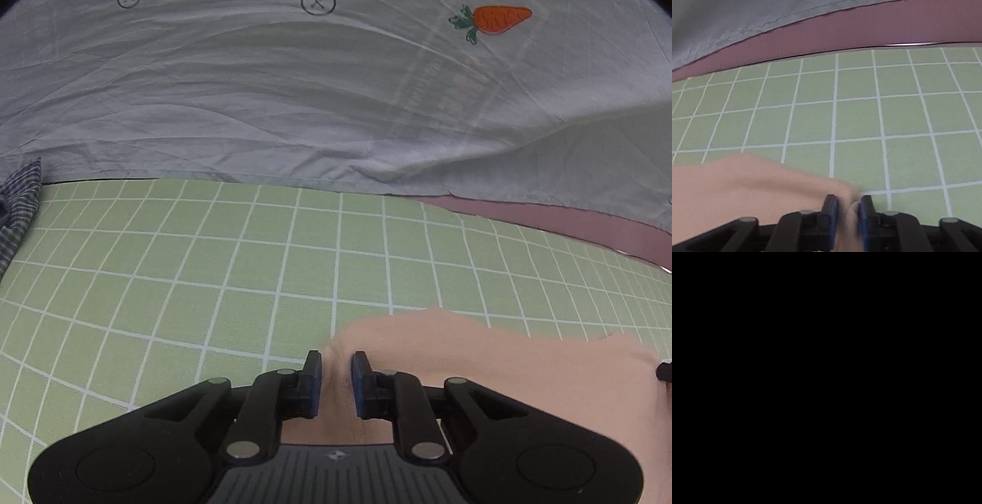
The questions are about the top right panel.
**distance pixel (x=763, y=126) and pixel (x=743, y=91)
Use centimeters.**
6.4 centimeters

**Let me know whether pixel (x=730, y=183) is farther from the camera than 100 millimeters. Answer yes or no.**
yes

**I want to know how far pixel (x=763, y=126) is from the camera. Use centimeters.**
23.4 centimeters

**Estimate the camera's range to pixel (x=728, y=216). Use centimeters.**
15.8 centimeters

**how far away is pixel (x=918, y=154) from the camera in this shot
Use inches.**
7.3 inches

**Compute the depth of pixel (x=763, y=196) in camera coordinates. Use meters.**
0.167 meters

